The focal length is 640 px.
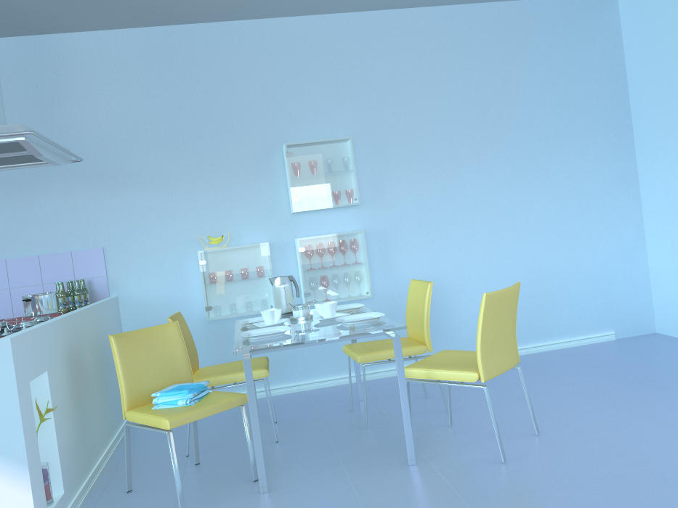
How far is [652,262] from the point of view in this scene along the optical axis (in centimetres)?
467

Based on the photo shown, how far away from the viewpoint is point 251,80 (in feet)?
14.0

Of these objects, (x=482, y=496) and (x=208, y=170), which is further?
(x=208, y=170)

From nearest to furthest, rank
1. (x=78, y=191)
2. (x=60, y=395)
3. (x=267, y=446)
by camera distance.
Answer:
(x=60, y=395)
(x=267, y=446)
(x=78, y=191)

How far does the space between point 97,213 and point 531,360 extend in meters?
3.03

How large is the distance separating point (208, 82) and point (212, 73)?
64 mm

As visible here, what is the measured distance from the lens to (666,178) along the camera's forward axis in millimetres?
4375

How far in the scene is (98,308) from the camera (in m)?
3.57

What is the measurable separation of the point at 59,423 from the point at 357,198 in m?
2.29

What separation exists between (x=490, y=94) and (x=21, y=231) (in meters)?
3.25

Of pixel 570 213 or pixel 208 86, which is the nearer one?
pixel 208 86

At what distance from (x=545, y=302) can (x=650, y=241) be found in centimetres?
90

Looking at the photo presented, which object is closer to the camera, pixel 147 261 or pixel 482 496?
pixel 482 496

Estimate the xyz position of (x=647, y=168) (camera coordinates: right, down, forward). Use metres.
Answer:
(2.20, -0.61, 4.58)

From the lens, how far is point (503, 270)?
4552 mm

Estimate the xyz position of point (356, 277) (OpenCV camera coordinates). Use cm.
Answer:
(11, 16, 423)

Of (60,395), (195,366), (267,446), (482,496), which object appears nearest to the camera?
(482,496)

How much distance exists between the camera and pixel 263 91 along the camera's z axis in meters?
4.29

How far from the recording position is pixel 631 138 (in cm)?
469

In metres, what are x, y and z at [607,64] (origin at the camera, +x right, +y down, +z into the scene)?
(1.95, -1.38, 4.66)

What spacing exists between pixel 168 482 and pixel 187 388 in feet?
1.60

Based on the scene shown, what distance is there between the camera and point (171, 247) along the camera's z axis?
420cm

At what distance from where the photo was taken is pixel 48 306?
10.6 ft
